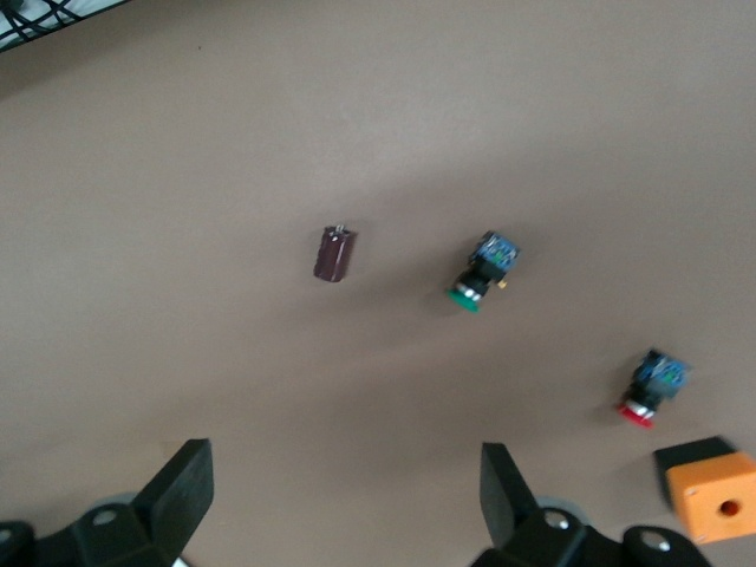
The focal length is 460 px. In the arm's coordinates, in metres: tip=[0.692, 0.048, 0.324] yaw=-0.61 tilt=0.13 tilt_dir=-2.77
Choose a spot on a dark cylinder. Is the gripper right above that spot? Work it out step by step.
Dark cylinder: at (337, 242)
Going straight down, the gripper lands at: (389, 274)
Error right in the image ≈ -0.050 m
Error up in the image ≈ 0.036 m
Image right, in the arm's axes = (cos(yaw), sin(yaw)) = (cos(-0.61), sin(-0.61)) = (0.820, -0.573)
Image up, in the arm's axes = (-sin(yaw), cos(yaw)) = (0.573, 0.820)
Move = error right × image right + error up × image up = -0.050 × (0.820, -0.573) + 0.036 × (0.573, 0.820) = (-0.020, 0.058) m
New position = tip + move = (0.692, 0.048) + (-0.020, 0.058) = (0.672, 0.106) m
Length of the move = √((-0.020)² + 0.058²) = 0.061 m
Lined up (within 0.02 m)? 0.061 ≥ 0.02, so no
